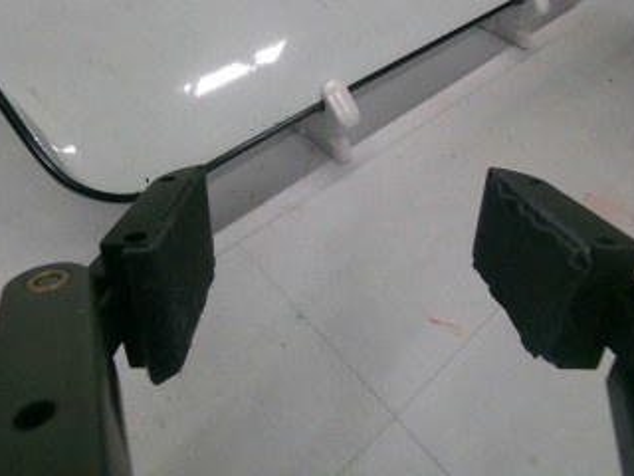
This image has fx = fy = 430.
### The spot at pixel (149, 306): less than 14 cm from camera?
yes

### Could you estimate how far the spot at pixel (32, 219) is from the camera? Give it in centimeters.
18.3 cm

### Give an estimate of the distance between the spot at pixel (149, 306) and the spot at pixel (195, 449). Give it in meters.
0.082 m

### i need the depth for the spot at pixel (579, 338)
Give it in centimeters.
8.0 cm

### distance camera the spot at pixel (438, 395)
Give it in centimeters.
15.4 cm

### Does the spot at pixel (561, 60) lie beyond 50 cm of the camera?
no

